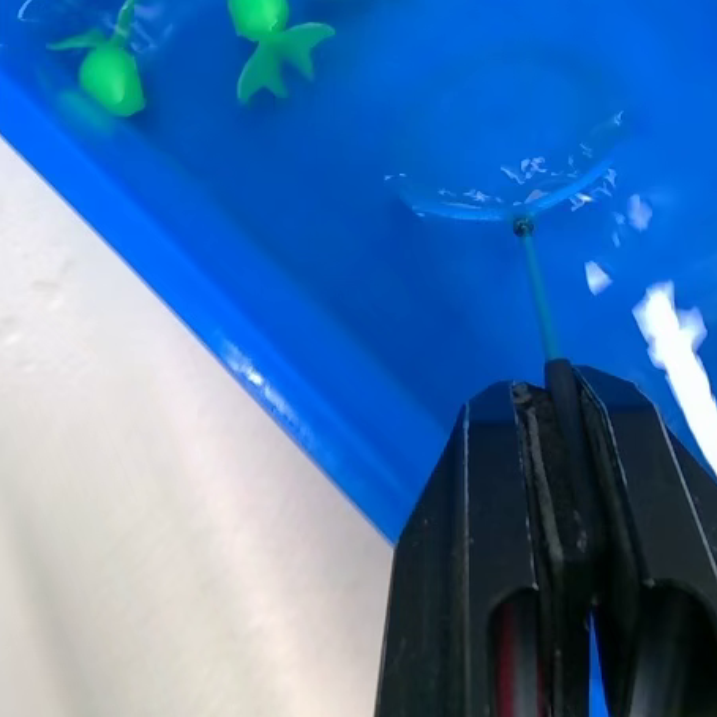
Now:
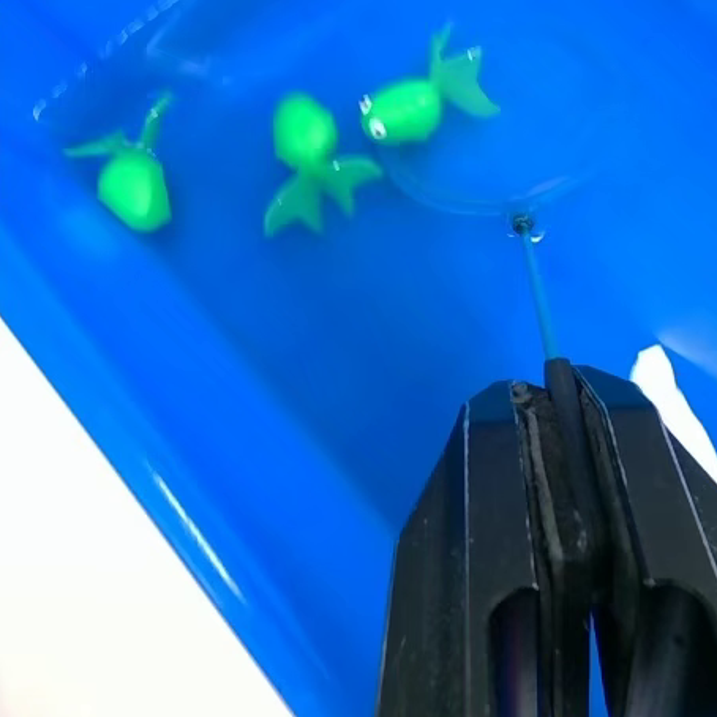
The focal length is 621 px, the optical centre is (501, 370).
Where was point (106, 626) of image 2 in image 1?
[159, 460]
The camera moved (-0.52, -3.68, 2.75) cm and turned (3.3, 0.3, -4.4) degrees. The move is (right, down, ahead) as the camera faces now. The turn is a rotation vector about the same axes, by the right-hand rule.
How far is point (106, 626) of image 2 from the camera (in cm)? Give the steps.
In image 1: (159, 460)
Lens distortion: small
With the camera's turn undone = (159, 460) rotated by (-3.3, -0.3, 4.4) degrees = (144, 470)
Disparity in y = 470 − 626 = -156 px
Pixels from centre = 470 − 370 = 100 px
Depth = (focal length × move down − pixels from centre × move ahead) ÷ disparity = (621 × (-3.68) − 100 × 2.75) ÷ (-156) = (-2285.28 − 275) ÷ (-156) = -2560.28 ÷ (-156) = 16.4 cm
